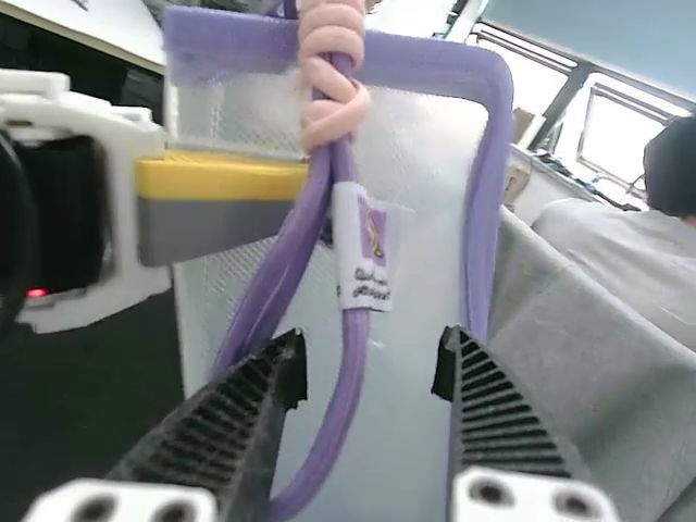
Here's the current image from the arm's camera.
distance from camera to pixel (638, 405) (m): 0.59
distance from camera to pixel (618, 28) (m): 2.49
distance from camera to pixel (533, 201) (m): 2.64
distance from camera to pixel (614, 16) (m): 2.50
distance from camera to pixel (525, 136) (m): 2.82
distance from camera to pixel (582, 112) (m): 2.65
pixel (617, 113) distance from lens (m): 2.49
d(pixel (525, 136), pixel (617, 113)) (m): 0.47
